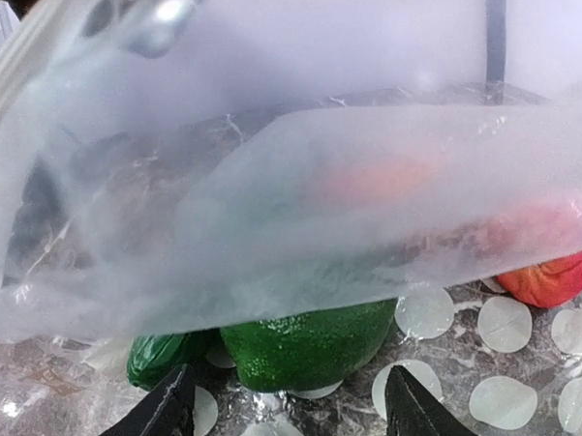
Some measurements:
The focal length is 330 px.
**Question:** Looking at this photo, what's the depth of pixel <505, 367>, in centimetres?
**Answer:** roughly 11.4 centimeters

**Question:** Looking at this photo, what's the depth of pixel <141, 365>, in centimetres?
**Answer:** roughly 11.2 centimeters

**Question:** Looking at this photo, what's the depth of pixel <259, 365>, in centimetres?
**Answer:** roughly 9.5 centimeters

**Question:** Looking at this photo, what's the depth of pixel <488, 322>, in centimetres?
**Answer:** roughly 13.5 centimeters

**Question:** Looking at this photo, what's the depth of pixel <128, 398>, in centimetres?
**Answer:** roughly 12.7 centimeters

